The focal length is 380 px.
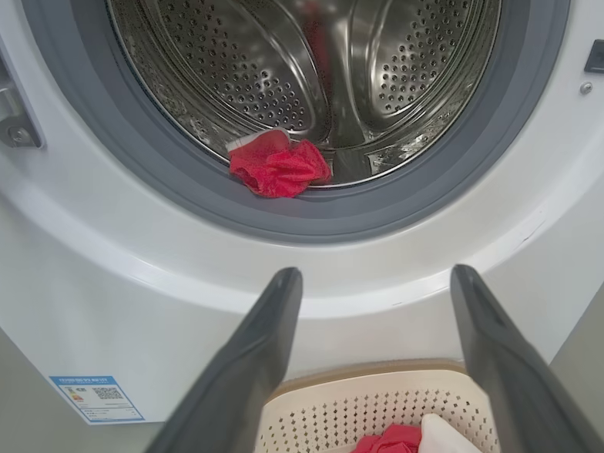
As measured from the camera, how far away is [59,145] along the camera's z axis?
0.278 metres

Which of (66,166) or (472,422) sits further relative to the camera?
(472,422)

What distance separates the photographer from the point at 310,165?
1.151 feet

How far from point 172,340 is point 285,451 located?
0.179 metres

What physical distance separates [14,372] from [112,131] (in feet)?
1.595

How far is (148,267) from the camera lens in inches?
13.29

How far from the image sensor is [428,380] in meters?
0.398

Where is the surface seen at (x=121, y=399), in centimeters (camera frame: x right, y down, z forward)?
(-20.0, 19.4, 46.2)

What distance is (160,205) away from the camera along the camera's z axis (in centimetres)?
30.6

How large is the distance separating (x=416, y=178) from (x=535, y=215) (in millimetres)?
104

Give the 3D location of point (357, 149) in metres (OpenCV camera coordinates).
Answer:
(0.053, -0.074, 0.355)

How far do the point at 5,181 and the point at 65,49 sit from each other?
0.108m

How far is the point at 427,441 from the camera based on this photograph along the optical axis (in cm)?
38.4

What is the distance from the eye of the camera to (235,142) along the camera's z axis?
383mm

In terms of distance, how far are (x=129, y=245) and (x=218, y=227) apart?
0.073 m

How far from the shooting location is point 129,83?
0.950 ft

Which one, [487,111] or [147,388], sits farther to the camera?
[147,388]

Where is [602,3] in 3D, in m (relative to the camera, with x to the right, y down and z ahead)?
(0.182, -0.138, 0.191)

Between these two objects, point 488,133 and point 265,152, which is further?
point 265,152

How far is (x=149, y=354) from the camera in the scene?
40.1 cm

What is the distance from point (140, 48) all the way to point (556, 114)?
323mm
